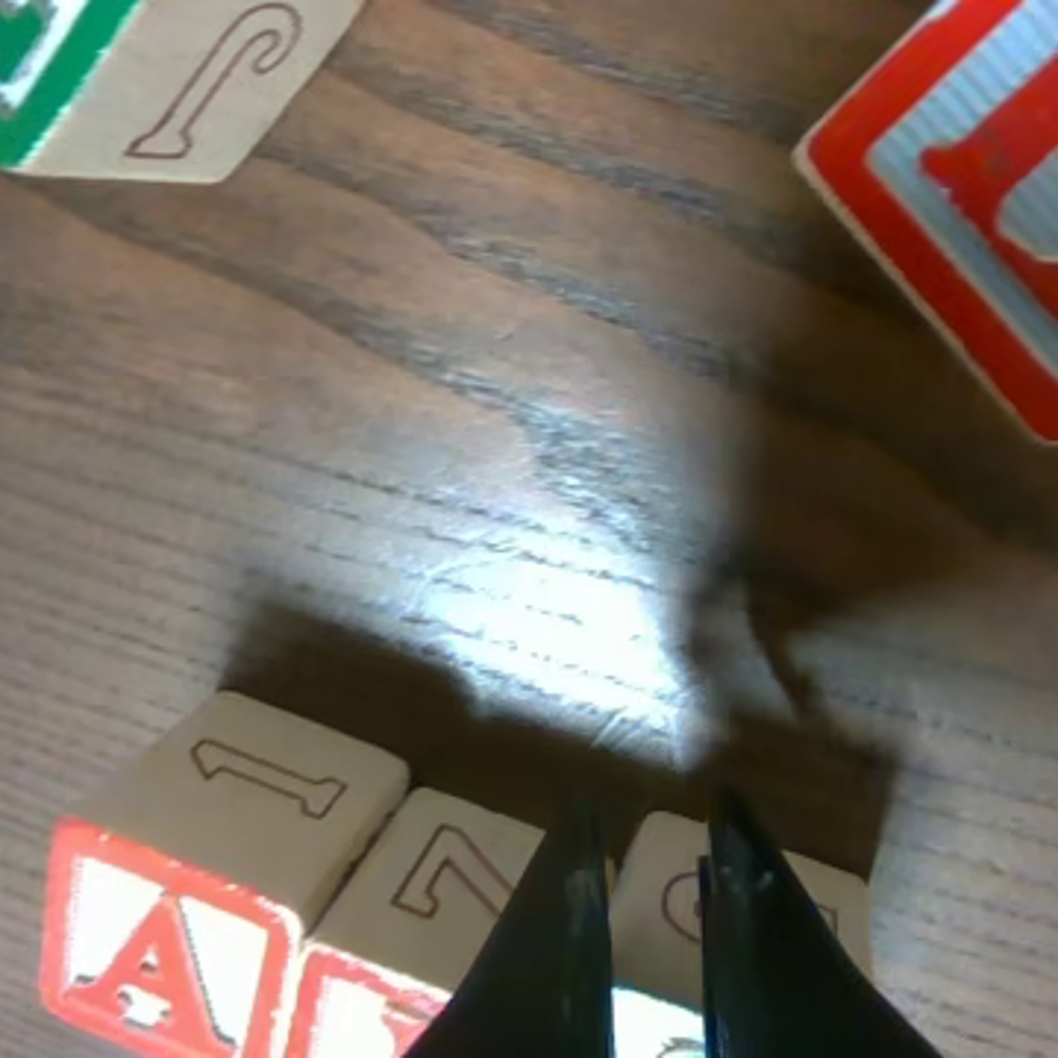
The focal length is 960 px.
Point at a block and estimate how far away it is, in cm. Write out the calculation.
Position in the image: (213, 841)
Opposite edges: (73, 813), (309, 927)
Size in pixels = √((309 − 73)² + (927 − 813)²) = 262 px
Real size ≈ 2.9 cm
Distance = focal length × real size / size in pixels = 960 × 2.9 / 262 = 10.6 cm
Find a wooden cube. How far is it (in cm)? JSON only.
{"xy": [656, 894], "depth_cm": 10.9}
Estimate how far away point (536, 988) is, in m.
0.062
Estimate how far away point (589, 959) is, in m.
0.071
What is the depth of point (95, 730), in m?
0.135
